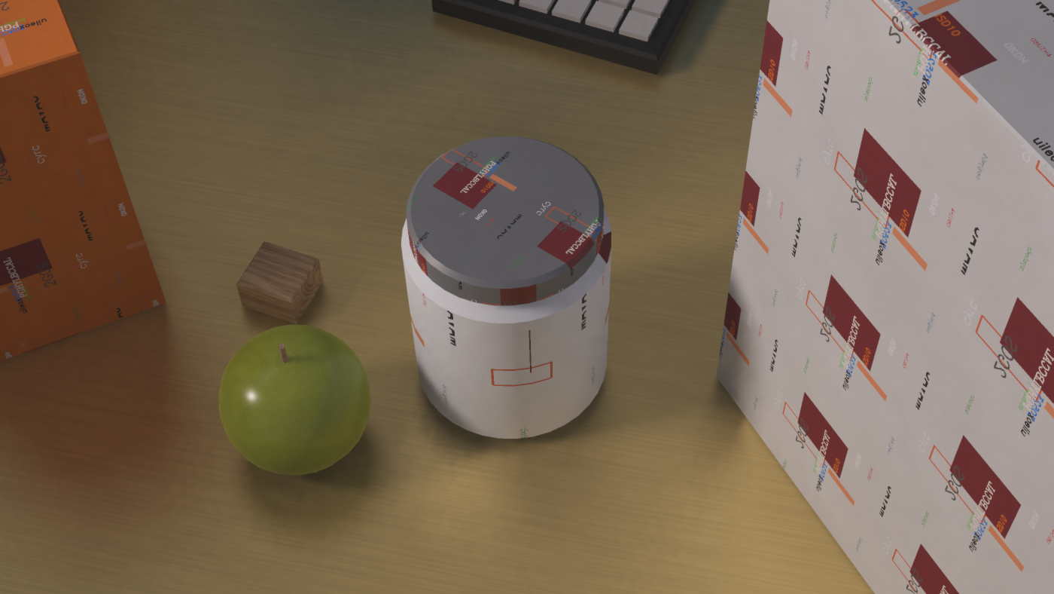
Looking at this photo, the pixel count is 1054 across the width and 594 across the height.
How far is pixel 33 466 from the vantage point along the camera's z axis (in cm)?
68.0

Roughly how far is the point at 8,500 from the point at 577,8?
379mm

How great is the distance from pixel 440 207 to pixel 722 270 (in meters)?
0.18

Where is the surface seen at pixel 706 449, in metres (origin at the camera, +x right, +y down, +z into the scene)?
(0.079, 0.067, 0.678)

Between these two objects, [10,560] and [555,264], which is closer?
[555,264]

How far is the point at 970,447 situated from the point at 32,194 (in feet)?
1.27

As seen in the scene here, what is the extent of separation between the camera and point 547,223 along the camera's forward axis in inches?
24.07

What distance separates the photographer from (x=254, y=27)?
84.2 centimetres

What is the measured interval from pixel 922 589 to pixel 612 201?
0.26 meters

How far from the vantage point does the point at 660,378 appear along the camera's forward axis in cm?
70.1

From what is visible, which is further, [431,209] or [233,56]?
[233,56]

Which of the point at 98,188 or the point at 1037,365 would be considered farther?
the point at 98,188

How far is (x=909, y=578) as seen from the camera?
59.9 cm

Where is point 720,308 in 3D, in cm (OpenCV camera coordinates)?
(9.0, 0.5, 72.4)

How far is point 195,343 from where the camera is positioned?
0.72 m

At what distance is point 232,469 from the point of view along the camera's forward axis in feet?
2.22

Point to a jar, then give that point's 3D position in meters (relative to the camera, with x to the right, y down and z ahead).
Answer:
[508, 286], at (-0.007, -0.004, 0.595)

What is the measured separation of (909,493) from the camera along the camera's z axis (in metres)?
0.57
